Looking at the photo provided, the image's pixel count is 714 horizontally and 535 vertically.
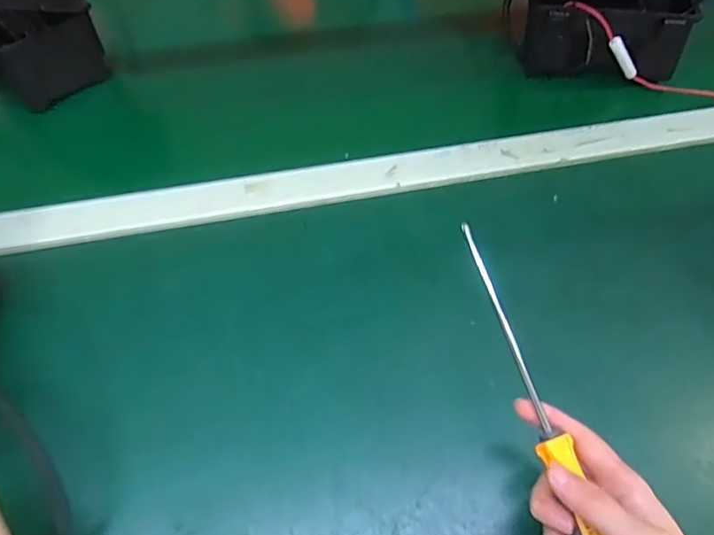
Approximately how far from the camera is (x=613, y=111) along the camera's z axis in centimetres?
64.6

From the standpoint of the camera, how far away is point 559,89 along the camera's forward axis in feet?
2.10

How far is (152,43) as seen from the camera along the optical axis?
0.96 meters

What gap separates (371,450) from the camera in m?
0.43

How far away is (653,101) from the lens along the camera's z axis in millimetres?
614

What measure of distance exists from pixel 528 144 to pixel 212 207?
0.31 metres

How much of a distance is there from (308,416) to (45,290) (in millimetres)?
241

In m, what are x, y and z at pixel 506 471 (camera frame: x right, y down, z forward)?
(0.109, 0.146, 0.426)

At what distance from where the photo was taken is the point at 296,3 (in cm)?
124.5

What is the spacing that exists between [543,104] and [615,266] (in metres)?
0.26

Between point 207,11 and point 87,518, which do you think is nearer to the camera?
point 87,518

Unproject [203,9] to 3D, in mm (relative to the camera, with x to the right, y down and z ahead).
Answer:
(-253, -432, 978)

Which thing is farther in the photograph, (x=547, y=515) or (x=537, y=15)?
(x=537, y=15)

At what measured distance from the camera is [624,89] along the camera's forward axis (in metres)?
0.61

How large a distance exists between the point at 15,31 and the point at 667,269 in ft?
2.15

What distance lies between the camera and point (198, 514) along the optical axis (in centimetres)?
42.9

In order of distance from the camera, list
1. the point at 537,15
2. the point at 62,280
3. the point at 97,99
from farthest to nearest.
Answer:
the point at 97,99
the point at 537,15
the point at 62,280

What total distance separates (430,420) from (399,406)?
0.03 meters

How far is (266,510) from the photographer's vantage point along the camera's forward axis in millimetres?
424

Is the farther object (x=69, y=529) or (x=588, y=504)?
(x=69, y=529)

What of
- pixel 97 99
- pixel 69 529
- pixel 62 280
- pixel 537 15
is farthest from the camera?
pixel 97 99

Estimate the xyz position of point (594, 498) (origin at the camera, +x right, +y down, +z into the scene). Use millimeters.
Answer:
(132, 127, 321)

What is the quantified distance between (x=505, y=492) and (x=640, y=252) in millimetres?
242
